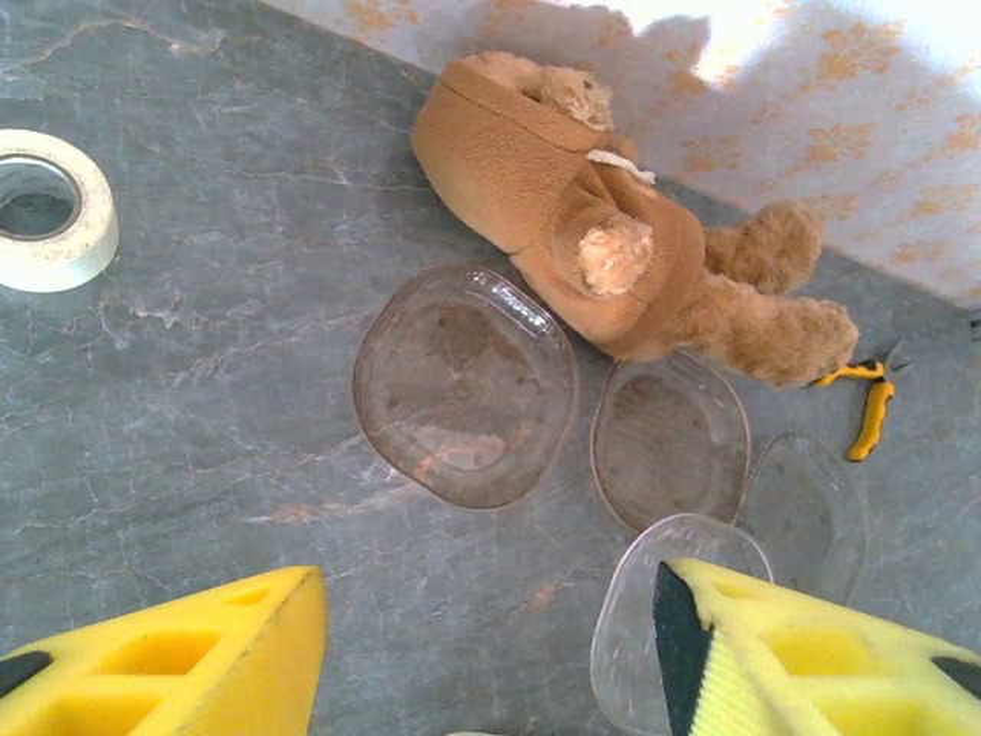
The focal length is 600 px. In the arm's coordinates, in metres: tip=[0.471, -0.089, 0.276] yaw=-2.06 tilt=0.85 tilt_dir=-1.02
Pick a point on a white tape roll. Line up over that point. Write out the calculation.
White tape roll: pixel (59, 259)
Going straight down, the gripper lands at: (253, 546)
Gap right in the picture ≈ -0.099 m
Gap up in the picture ≈ 0.128 m
Picture right, in the arm's axes = (cos(yaw), sin(yaw)) = (cos(-2.06), sin(-2.06)) = (-0.470, -0.883)
Picture up, in the arm's axes = (-sin(yaw), cos(yaw)) = (0.883, -0.470)
Move = gap right × picture right + gap up × picture up = -0.099 × (-0.470, -0.883) + 0.128 × (0.883, -0.470) = (0.160, 0.027) m
New position = tip + move = (0.471, -0.089) + (0.160, 0.027) = (0.631, -0.062) m
Length of the move = √(0.160² + 0.027²) = 0.162 m
Lined up before the move (within 0.02 m)? 0.162 ≥ 0.02, so no
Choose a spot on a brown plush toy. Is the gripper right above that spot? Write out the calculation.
Brown plush toy: pixel (515, 146)
Going straight down, the gripper lands at: (253, 546)
Gap right in the picture ≈ 0.111 m
Gap up in the picture ≈ 0.218 m
Picture right, in the arm's axes = (cos(yaw), sin(yaw)) = (cos(-2.06), sin(-2.06)) = (-0.470, -0.883)
Picture up, in the arm's axes = (-sin(yaw), cos(yaw)) = (0.883, -0.470)
Move = gap right × picture right + gap up × picture up = 0.111 × (-0.470, -0.883) + 0.218 × (0.883, -0.470) = (0.140, -0.200) m
New position = tip + move = (0.471, -0.089) + (0.140, -0.200) = (0.611, -0.289) m
Length of the move = √(0.140² + (-0.200)²) = 0.244 m
Lined up (within 0.02 m)? 0.244 ≥ 0.02, so no
